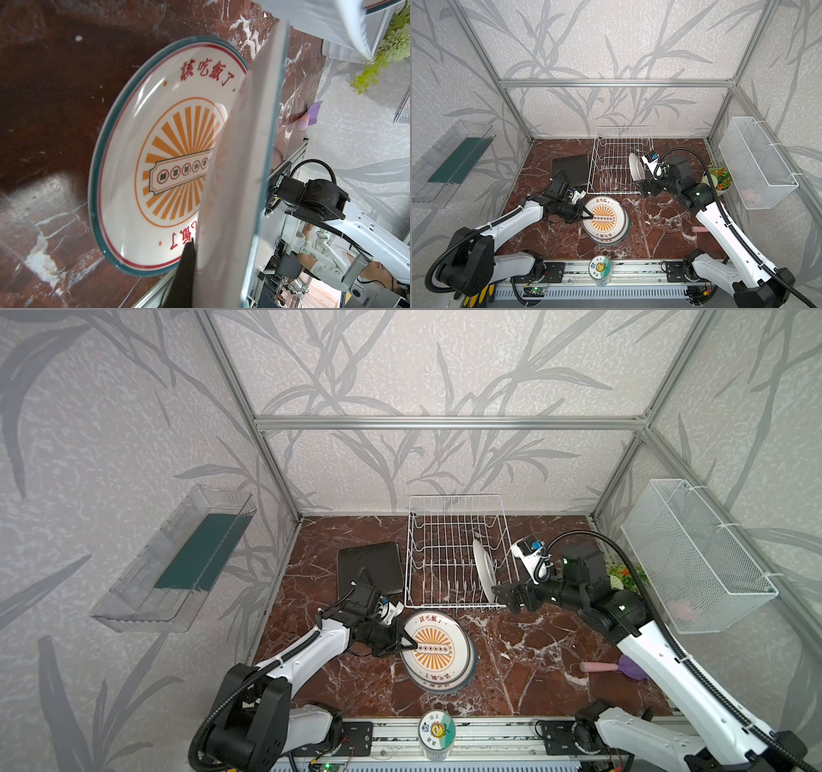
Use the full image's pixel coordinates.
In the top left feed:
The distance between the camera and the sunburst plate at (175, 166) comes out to 15.6 cm.
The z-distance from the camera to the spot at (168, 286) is 23.3 cm.
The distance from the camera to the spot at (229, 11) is 17.2 cm.
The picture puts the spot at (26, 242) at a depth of 10.2 cm.
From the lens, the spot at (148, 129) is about 12.2 cm away.
